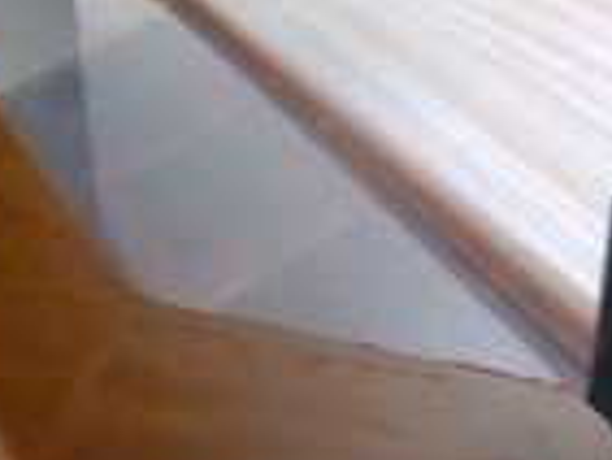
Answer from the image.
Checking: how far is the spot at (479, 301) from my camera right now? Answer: 29.9 cm
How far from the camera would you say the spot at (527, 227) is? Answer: 32.7 cm
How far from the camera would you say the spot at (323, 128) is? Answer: 37.1 cm
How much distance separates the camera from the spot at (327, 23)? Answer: 42.4 cm
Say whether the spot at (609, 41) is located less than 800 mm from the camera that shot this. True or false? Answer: true
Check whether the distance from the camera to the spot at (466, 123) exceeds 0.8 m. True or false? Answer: false
